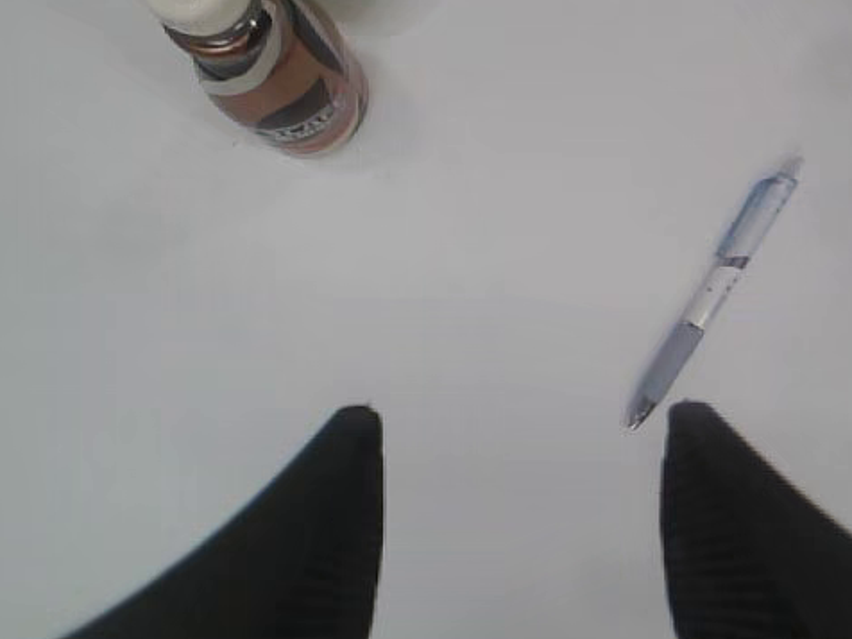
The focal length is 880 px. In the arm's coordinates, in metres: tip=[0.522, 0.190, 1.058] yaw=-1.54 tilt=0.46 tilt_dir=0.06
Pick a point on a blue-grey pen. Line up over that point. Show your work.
Blue-grey pen: pixel (774, 192)
Spot straight below the gripper: (521, 361)
Error right in the image ≈ 0.118 m
Error up in the image ≈ 0.080 m
Image right, in the arm's axes = (cos(yaw), sin(yaw)) = (cos(-1.54), sin(-1.54)) = (0.031, -1.000)
Image up, in the arm's axes = (-sin(yaw), cos(yaw)) = (1.000, 0.031)
Move = error right · image right + error up · image up = 0.118 · (0.031, -1.000) + 0.080 · (1.000, 0.031) = (0.084, -0.116) m
New position = tip + move = (0.522, 0.190) + (0.084, -0.116) = (0.606, 0.074) m
Distance to move = √(0.084² + (-0.116)²) = 0.143 m
Lined up already (within 0.02 m)? 0.143 ≥ 0.02, so no
